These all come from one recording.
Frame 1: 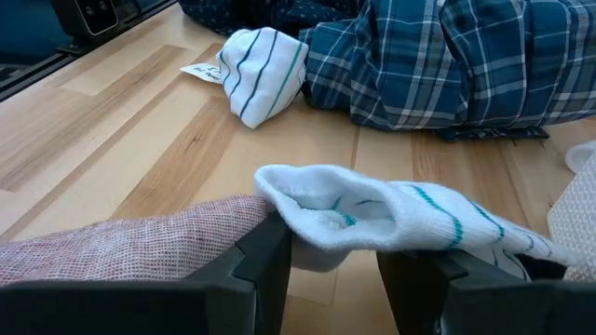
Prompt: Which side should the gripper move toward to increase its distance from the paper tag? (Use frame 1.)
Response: right

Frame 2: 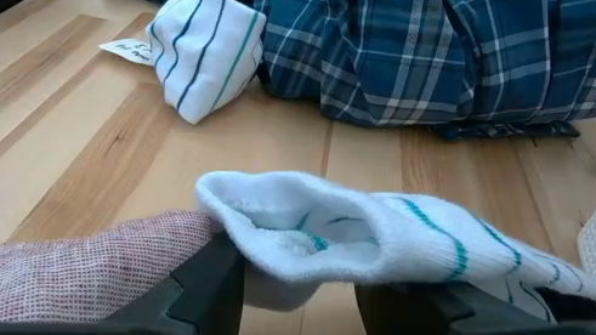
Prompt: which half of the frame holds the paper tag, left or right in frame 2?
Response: left

